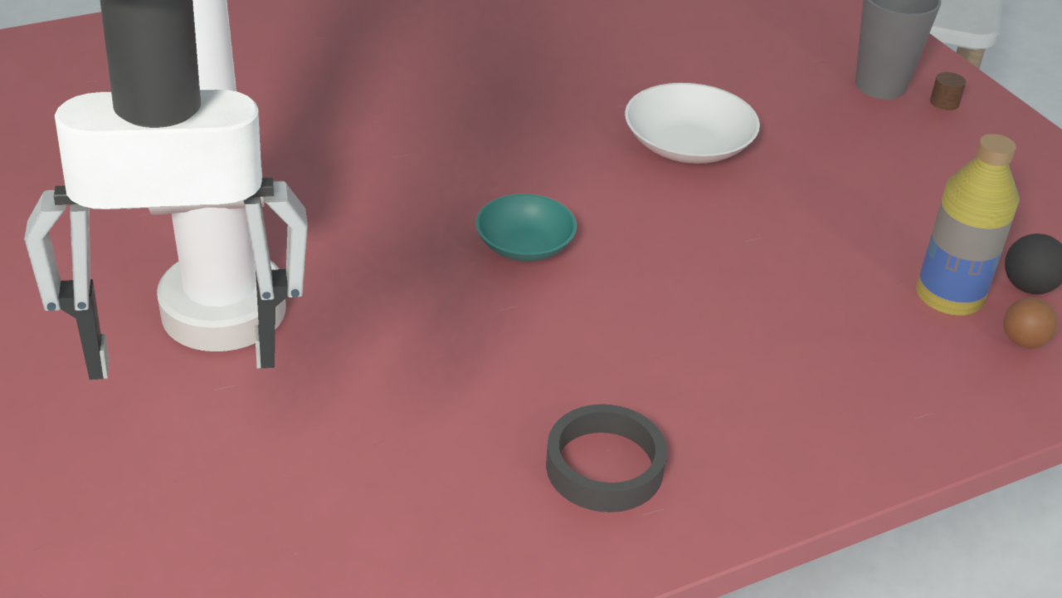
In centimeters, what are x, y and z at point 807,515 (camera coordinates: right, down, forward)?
(21.4, 16.7, 104.4)

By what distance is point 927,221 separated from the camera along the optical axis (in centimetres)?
134.7

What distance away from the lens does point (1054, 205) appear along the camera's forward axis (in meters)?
1.377

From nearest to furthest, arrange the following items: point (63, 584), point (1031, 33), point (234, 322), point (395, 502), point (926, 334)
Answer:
point (63, 584), point (395, 502), point (234, 322), point (926, 334), point (1031, 33)

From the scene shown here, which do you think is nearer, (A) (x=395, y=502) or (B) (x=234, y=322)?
(A) (x=395, y=502)

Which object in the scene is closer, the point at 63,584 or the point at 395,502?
the point at 63,584

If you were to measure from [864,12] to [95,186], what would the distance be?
1.043m

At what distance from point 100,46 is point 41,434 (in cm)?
61.5

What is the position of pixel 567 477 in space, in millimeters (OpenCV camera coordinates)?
(28, 136, 1031)

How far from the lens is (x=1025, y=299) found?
1.190 metres

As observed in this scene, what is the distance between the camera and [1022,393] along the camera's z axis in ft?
3.807

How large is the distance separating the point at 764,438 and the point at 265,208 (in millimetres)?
537

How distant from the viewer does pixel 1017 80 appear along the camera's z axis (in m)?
3.195

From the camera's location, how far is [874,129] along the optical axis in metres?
1.473

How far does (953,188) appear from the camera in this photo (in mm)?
1179

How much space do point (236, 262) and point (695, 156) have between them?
48.8 cm

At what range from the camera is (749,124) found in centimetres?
142.6
